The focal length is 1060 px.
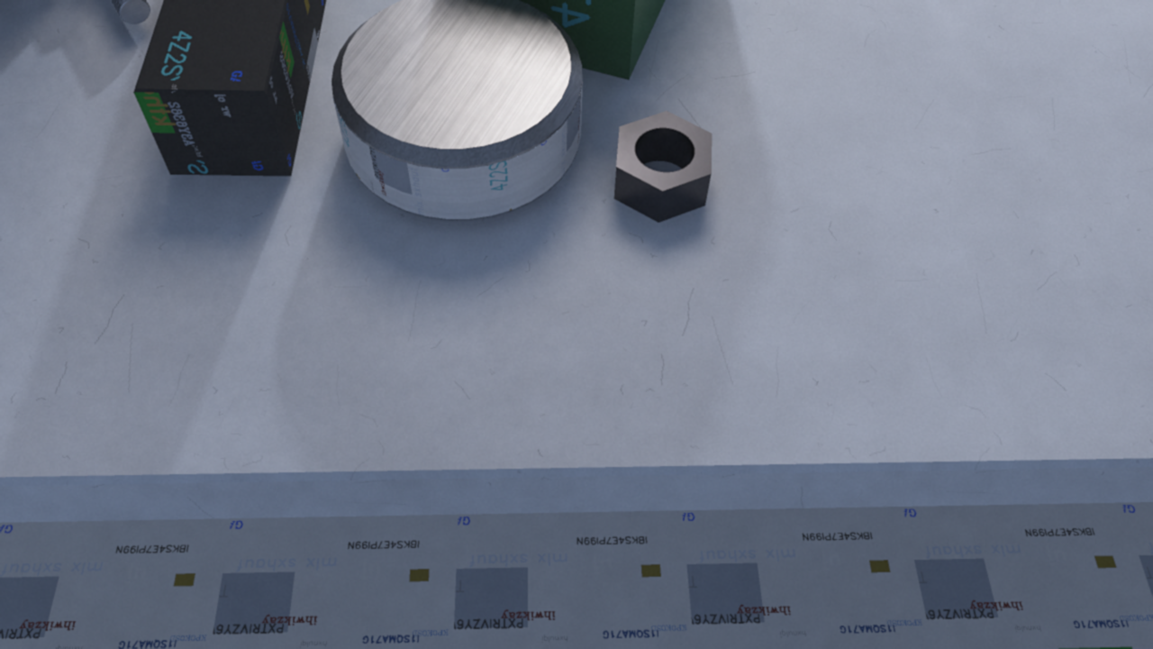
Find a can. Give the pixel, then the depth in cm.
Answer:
(458, 105), 34.7 cm

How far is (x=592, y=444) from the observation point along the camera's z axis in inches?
12.55

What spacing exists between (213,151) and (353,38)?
2.43 inches

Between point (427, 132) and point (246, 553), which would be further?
point (246, 553)

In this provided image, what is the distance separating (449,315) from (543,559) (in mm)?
905

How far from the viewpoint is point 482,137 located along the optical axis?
0.340m

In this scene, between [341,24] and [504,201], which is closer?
[504,201]

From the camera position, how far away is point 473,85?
35.3 cm

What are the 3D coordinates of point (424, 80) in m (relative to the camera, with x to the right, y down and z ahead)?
(-0.050, -0.081, 0.353)

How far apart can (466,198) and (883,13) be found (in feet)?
0.646

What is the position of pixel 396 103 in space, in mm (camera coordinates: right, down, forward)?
(-59, -72, 347)

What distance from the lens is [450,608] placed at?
117.4 cm

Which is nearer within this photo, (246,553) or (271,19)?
(271,19)

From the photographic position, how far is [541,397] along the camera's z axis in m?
0.327

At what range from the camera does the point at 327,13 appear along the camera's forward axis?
1.387 ft

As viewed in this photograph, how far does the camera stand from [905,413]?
32.7 cm

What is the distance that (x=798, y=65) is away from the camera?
41.1cm

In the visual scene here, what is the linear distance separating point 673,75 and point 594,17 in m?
0.041
